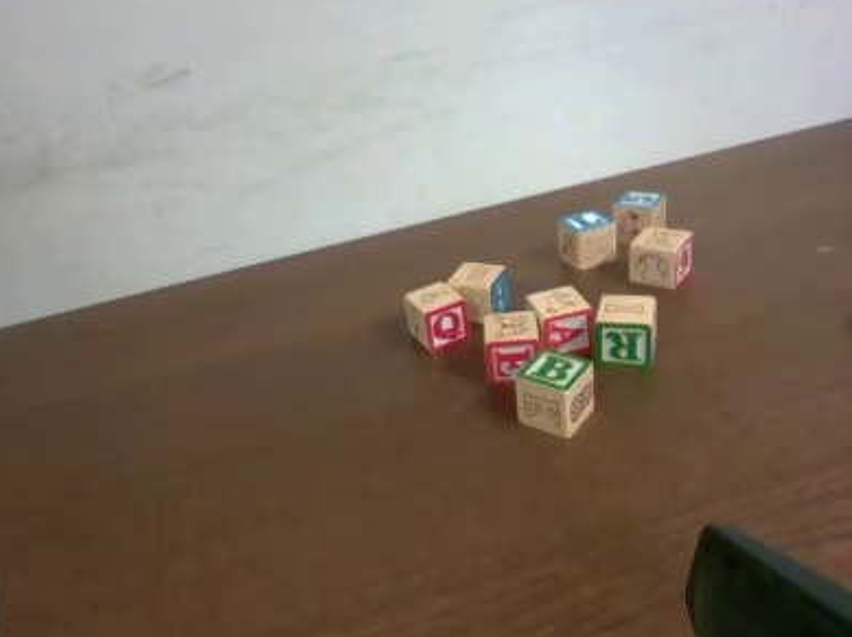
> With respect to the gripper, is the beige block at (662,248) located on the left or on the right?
Right.
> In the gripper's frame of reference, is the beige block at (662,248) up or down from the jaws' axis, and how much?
Down: 89 millimeters.
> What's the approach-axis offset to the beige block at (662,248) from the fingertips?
358 millimeters.
